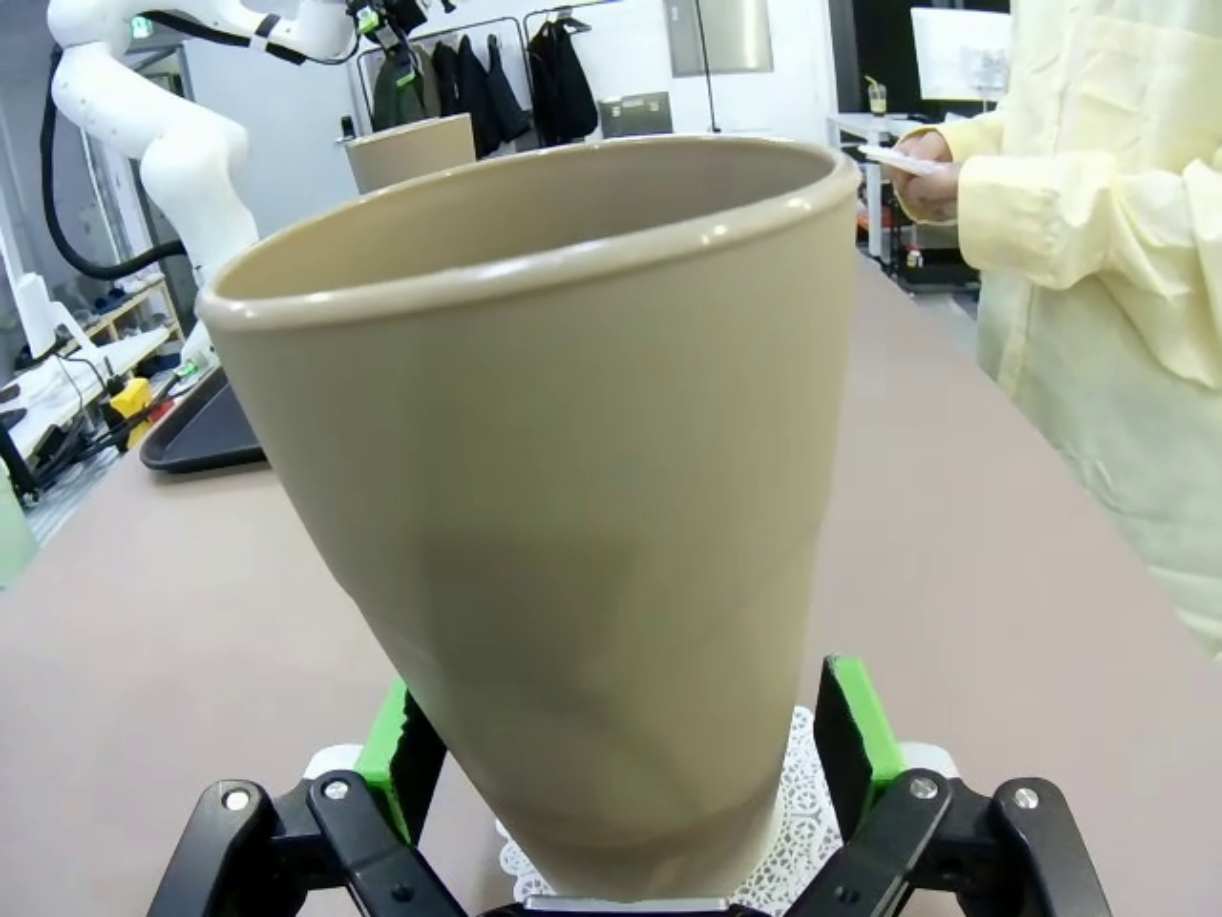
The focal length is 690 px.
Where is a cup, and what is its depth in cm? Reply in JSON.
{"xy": [575, 497], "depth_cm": 6.1}
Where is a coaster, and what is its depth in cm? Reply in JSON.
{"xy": [791, 843], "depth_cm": 16.0}
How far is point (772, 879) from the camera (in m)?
0.151
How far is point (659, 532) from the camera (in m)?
0.066
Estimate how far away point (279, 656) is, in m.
0.246
